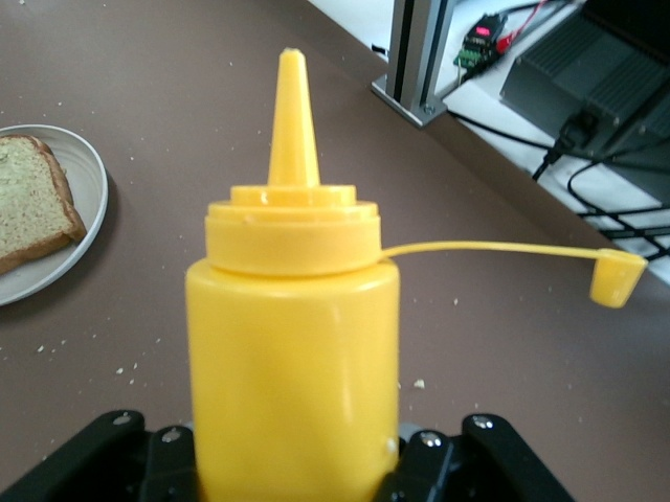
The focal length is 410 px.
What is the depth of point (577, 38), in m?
0.406
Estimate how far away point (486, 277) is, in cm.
36.0
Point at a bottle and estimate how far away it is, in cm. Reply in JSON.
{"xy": [291, 293], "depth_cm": 7.7}
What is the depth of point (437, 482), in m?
0.087
